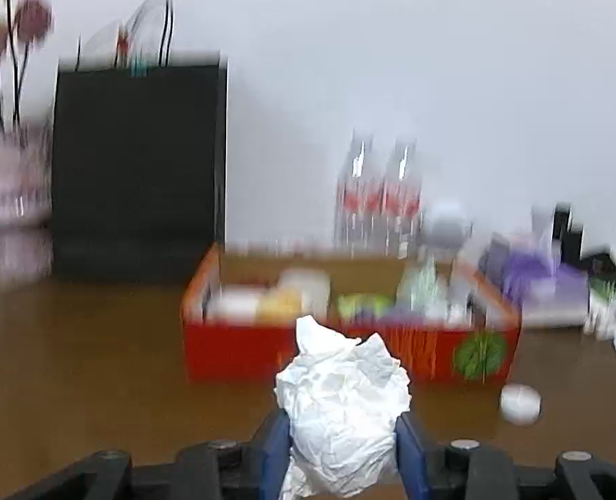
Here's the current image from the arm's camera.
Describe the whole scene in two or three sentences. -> A gripper holds a crumpled white tissue in front of a brown tabletop. Behind it are an open red box of assorted items, a black bag and two clear bottles with red labels, against a pale wall. The background is a bit blurry.
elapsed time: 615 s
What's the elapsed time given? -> The elapsed time is 615 s.
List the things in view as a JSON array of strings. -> ["crumpled white tissue", "gripper fingers", "open red box with assorted items", "black bag", "two clear bottles with red labels", "purple and white pack", "small white round object", "pink flowers", "brown tabletop", "pale wall"]
The point at (430, 207) vs the crumpled tissue at (342, 419): how much deeper into the scene is the first? -> ~63.2 cm
Need depth of the red box at (429, 356) from the camera. -> ~45.8 cm
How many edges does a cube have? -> A cube has 12 edges.
Given the point at (134, 345) and the point at (580, 156), return the one farther from the camera. -> The point at (580, 156)
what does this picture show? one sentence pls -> A gripper is holding a wad of white tissue over a brown table with a red box, a black bag and bottles behind it.
Is the counter at (40, 386) at less than 19 cm from the camera? -> No
